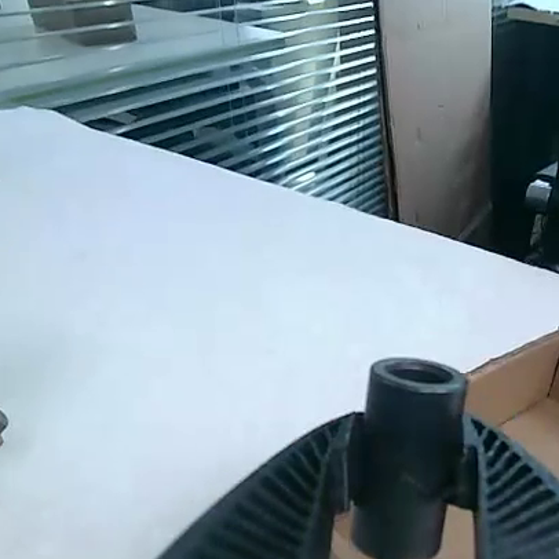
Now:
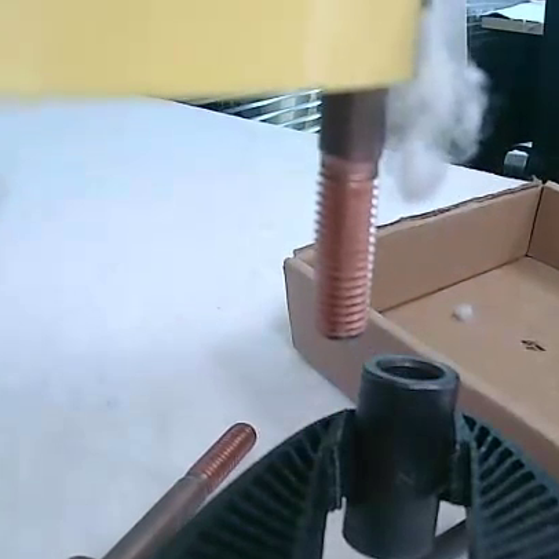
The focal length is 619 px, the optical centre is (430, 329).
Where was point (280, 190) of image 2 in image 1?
[285, 274]
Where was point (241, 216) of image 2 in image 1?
[244, 315]
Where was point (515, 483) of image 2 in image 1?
on the gripper
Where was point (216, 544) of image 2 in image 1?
on the gripper
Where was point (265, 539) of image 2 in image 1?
on the gripper
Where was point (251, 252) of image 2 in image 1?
[253, 371]
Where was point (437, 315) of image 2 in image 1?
hidden
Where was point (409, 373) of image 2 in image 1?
on the gripper
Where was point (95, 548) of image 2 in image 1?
out of view
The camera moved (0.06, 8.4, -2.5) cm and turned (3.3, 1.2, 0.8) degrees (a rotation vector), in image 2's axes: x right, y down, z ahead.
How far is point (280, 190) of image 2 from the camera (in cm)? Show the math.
In image 1: (285, 274)
Lens distortion: small
Corrected for the turn = (285, 274) rotated by (-3.3, -1.2, -0.8) degrees = (271, 312)
Shift in y = 312 - 190 = 122 px
Pixels from centre = 312 - 329 = -17 px
Depth = (focal length × move down - pixels from centre × move ahead) / shift = (619 × 8.4 - (-17) × (-2.5)) / 122 = (5199.6 - 42.5) / 122 = 5157.1 / 122 = 42.3 cm
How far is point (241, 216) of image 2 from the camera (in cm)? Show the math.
In image 1: (244, 315)
Lens distortion: small
Corrected for the turn = (244, 315) rotated by (-3.3, -1.2, -0.8) degrees = (230, 353)
Shift in y = 353 - 216 = 137 px
Pixels from centre = 353 - 329 = 24 px
Depth = (focal length × move down - pixels from centre × move ahead) / shift = (619 × 8.4 - 24 × (-2.5)) / 137 = (5199.6 - (-60)) / 137 = 5259.6 / 137 = 38.4 cm
